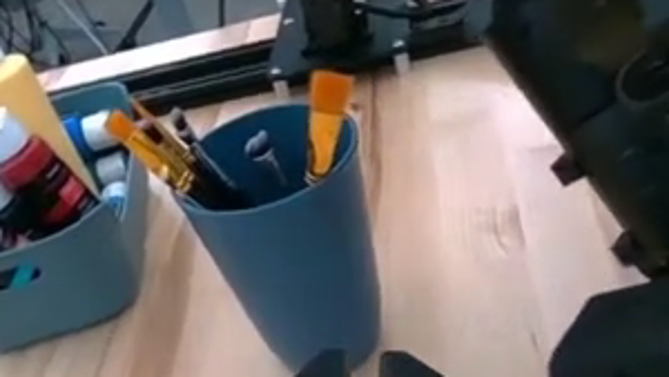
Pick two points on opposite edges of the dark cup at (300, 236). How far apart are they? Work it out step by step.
Actual size ~ 7.5 cm
Opposite edges: (206, 249), (369, 227)
Size in pixels = sqrt((369 - 206)**2 + (249 - 227)**2) = 164 px
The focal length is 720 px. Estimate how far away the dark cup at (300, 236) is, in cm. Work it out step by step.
Distance = focal length * actual size / size in pixels = 720 * 7.5 / 164 = 32.9 cm
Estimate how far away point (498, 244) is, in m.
0.418
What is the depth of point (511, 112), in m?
0.519
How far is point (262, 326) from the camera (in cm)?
35.3
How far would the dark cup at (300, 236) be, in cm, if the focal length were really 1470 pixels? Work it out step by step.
Distance = focal length * actual size / size in pixels = 1470 * 7.5 / 164 = 67.2 cm
